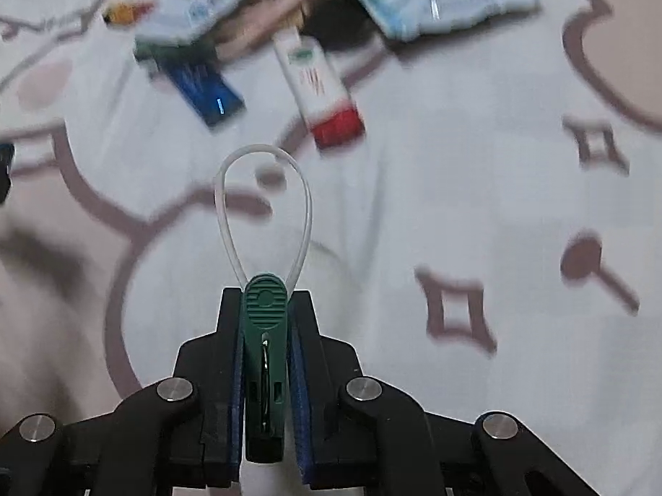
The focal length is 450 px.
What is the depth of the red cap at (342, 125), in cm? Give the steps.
Physical size ~ 2.2 cm
Edges: (314, 140), (360, 117)
Size in pixels = sqrt((360 - 314)**2 + (140 - 117)**2) = 51 px
Depth = focal length * physical size / size in pixels = 450 * 2.2 / 51 = 19.4 cm
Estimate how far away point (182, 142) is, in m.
0.219
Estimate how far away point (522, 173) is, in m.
0.158
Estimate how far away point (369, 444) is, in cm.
6.8
